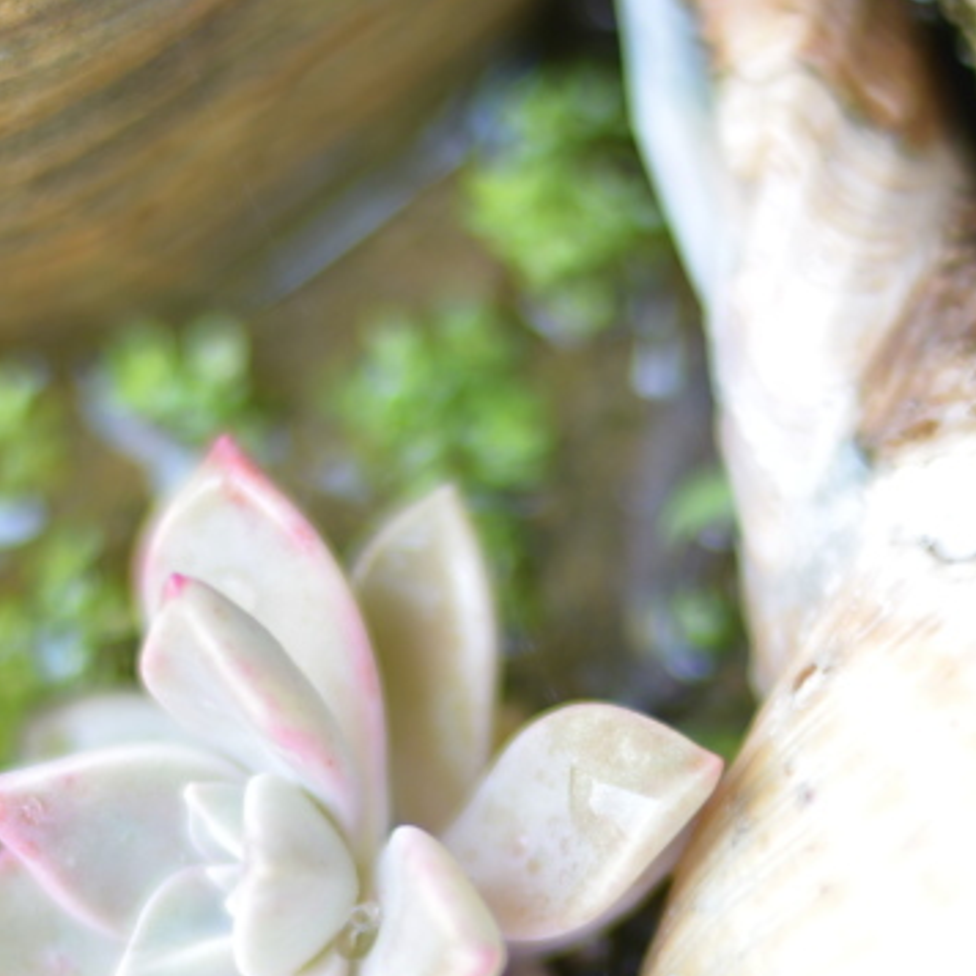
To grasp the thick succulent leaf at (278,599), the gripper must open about 1.2 cm.
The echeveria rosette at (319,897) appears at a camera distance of 13.2 cm.
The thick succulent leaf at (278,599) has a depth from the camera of 14.0 cm.
